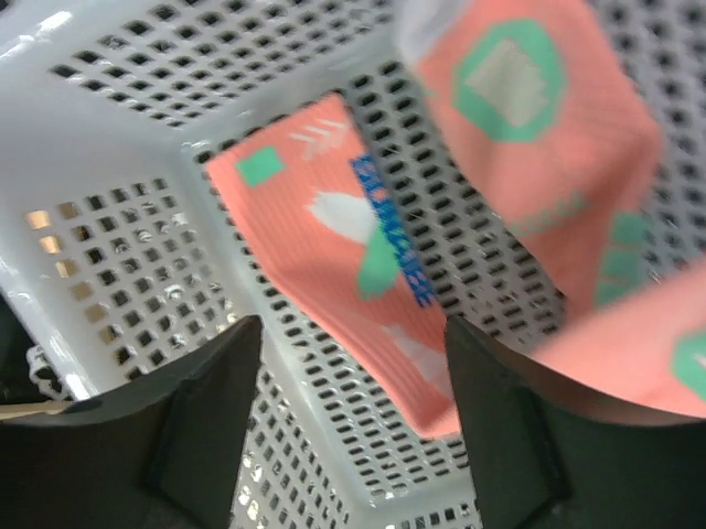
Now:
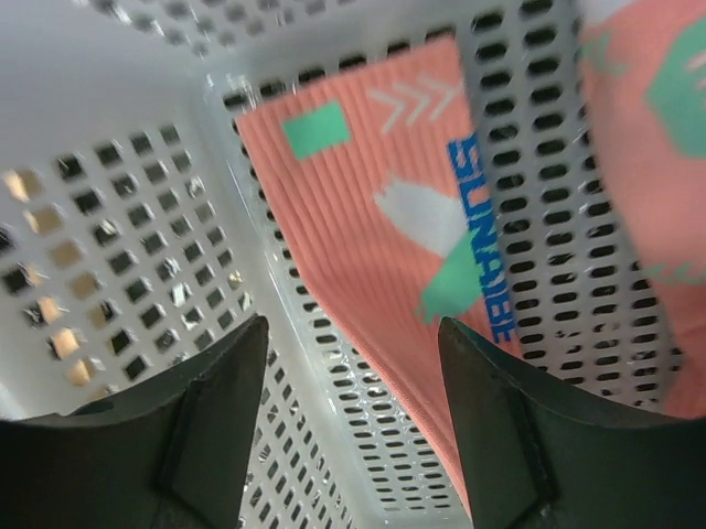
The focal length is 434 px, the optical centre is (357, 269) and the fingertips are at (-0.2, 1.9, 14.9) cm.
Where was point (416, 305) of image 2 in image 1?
[352, 284]
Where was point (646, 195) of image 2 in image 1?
[487, 173]
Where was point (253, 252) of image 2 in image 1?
[228, 266]
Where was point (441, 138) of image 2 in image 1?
[344, 157]
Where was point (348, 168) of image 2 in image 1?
[285, 188]
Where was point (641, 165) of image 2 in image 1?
[475, 153]
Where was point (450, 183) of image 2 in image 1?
[357, 188]
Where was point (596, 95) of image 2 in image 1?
[434, 114]
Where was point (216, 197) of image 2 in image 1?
[196, 226]
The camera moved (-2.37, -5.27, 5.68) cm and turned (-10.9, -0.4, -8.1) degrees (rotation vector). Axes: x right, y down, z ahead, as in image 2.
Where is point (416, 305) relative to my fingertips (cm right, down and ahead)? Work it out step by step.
Same point in image 1: (352, 284)
Lens distortion: small
Without the rotation = (352, 284) rotated by (10.9, 0.4, 8.1) degrees = (359, 201)
Disparity in y = 201 − 305 = -104 px
Pixels from centre = 201 − 269 = -68 px
Depth = (focal length × move down − pixels from centre × move ahead) ÷ disparity = (434 × (-5.27) − (-68) × 5.68) ÷ (-104) = (-2287.18 − (-386.24)) ÷ (-104) = -1900.94 ÷ (-104) = 18.3 cm
Right of the camera = (x − centre x) × depth ÷ focal length = (416 − 357) × 18.3 ÷ 434 = 2.5 cm
Down from the camera = (y − centre y) × depth ÷ focal length = (305 − 269) × 18.3 ÷ 434 = 1.5 cm
From the fingertips = (right, down, depth) − fingertips = (2.5, 1.5, 18.3) − (-0.2, 1.9, 14.9) = (2.7, -0.4, 3.4) cm
Would closing now pinch that exact spot? no
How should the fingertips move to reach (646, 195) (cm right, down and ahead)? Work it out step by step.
Same point in image 1: (487, 173)
Lens distortion: small
Without the rotation = (487, 173) rotated by (10.9, 0.4, 8.1) degrees = (517, 103)
Disparity in x = 517 − 646 = -129 px
Pixels from centre = 517 − 357 = 160 px
Depth = (focal length × move right − pixels from centre × move ahead) ÷ disparity = (434 × (-2.37) − 160 × 5.68) ÷ (-129) = (-1028.58 − 908.8) ÷ (-129) = -1937.38 ÷ (-129) = 15.0 cm
Right of the camera ≈ 10.2 cm
Down from the camera ≈ -2.6 cm
From the fingertips = (right, down, depth) − fingertips = (10.2, -2.6, 15.0) − (-0.2, 1.9, 14.9) = (10.4, -4.5, 0.1) cm
Would closing now pinch that exact spot? no
